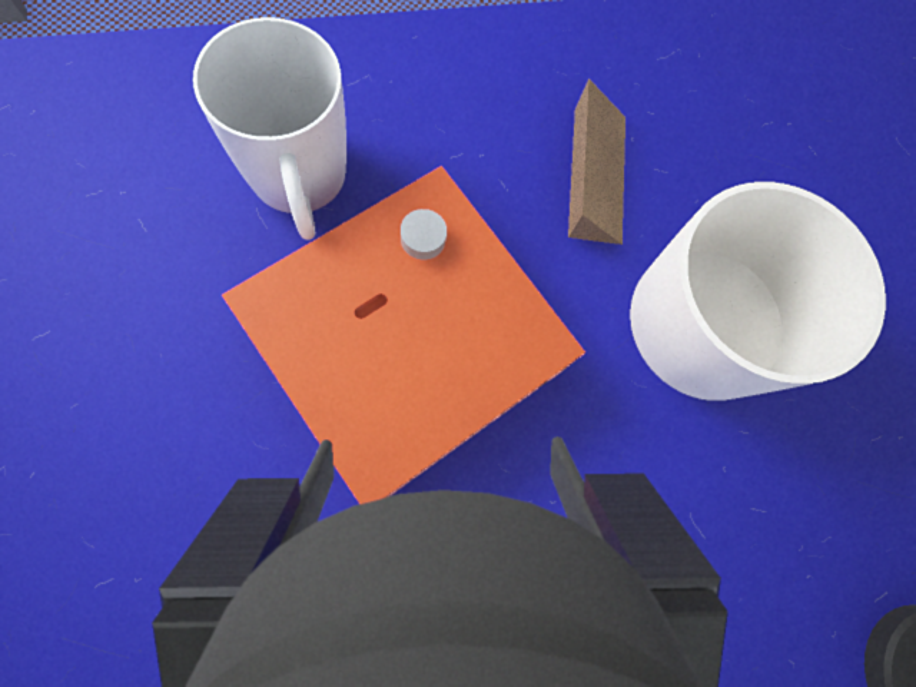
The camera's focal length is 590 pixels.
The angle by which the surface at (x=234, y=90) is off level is 87°.
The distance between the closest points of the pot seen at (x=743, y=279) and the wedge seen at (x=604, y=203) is 3 centimetres.
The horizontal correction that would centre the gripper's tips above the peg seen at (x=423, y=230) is 16 centimetres.
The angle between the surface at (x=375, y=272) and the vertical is 90°.
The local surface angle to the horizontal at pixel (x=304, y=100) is 85°.
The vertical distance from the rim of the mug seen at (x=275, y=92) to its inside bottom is 10 centimetres.
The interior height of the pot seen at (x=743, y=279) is 9 centimetres.
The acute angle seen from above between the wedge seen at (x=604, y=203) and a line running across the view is 84°.
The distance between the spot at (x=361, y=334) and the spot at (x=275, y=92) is 20 centimetres.
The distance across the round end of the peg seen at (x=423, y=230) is 3 centimetres.
